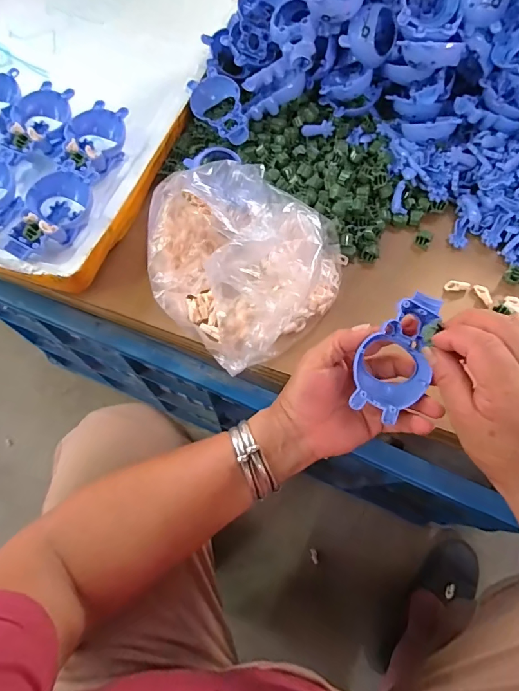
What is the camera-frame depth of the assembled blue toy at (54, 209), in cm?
38.3
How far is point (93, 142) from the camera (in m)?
0.41
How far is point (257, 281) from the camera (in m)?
0.32
